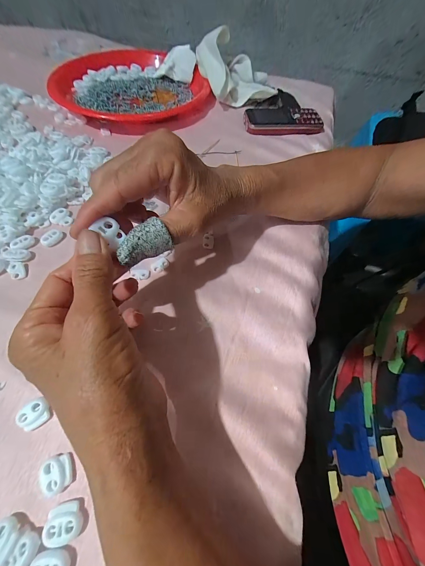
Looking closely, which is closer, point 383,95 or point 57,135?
point 57,135

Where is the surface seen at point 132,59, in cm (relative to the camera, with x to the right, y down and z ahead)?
(-15.4, -42.9, 43.4)

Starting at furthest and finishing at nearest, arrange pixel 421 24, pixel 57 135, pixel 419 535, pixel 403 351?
pixel 421 24 > pixel 57 135 > pixel 403 351 > pixel 419 535

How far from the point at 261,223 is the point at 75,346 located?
22.6 centimetres

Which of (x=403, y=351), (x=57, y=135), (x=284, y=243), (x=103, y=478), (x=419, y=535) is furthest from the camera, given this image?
(x=57, y=135)

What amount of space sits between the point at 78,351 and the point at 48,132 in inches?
15.12

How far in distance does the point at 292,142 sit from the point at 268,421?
385 mm

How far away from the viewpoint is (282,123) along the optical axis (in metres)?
0.350

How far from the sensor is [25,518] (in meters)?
0.143

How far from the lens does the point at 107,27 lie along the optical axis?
26.88 inches

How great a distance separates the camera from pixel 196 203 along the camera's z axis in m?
0.169

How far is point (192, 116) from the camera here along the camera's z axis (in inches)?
14.60

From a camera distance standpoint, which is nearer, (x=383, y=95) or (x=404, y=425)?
(x=404, y=425)

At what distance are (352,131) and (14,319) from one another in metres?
0.897

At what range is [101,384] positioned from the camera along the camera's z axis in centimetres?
10.2

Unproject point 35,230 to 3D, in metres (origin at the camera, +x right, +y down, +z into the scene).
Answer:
(-0.197, -0.059, 0.252)

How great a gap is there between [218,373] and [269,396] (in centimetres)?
4.4

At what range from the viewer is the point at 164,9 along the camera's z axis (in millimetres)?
541

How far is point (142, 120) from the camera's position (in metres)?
0.329

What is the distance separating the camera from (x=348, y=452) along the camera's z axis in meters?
0.191

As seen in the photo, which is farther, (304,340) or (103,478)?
(304,340)

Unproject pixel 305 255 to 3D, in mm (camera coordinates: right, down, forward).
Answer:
(104, -31, 253)

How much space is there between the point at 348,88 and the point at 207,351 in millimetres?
822
